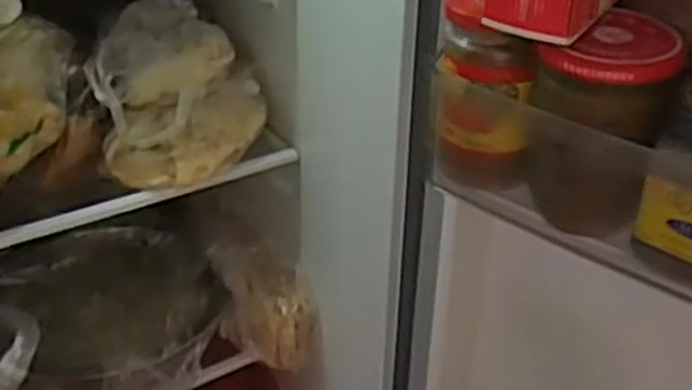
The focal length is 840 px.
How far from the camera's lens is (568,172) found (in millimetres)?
482

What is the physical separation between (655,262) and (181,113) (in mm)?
485

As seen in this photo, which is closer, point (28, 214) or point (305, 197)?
point (28, 214)

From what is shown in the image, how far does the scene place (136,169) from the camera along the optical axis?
823 mm

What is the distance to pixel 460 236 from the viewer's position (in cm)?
75.2

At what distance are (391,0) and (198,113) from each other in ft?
0.808

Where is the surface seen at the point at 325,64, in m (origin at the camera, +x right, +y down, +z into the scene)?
(-0.018, -0.122, 0.788)

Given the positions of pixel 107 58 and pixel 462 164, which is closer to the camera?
pixel 462 164

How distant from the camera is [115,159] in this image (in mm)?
823

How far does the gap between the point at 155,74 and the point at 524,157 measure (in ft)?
1.495

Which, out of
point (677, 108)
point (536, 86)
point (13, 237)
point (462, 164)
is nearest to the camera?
point (677, 108)

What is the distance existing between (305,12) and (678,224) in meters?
0.456

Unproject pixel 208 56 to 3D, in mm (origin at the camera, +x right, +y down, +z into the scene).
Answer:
(-135, -138, 855)

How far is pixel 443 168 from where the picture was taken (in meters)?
0.542

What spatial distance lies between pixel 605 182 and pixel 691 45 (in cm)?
9.6

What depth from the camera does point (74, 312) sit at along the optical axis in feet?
3.226

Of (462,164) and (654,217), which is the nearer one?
(654,217)

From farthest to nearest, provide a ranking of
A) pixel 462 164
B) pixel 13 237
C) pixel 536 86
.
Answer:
pixel 13 237 > pixel 462 164 > pixel 536 86

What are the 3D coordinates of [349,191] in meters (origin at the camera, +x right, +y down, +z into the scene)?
(0.005, -0.004, 0.830)

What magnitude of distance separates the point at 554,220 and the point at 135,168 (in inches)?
17.92

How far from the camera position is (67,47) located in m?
0.832

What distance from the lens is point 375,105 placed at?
0.745m

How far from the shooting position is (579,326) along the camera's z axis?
0.727 m
